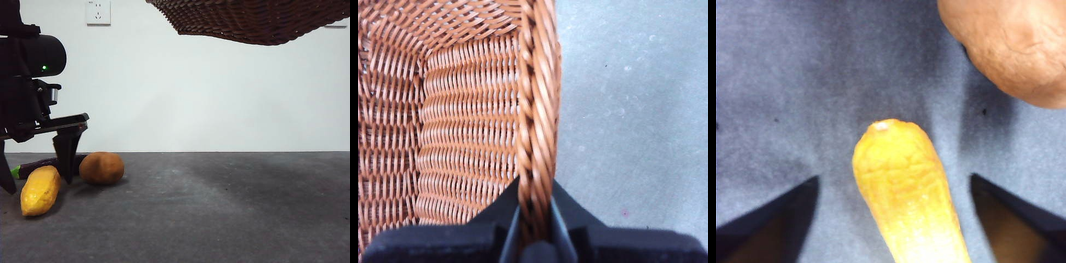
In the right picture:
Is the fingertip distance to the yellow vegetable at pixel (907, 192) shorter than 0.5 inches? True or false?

False

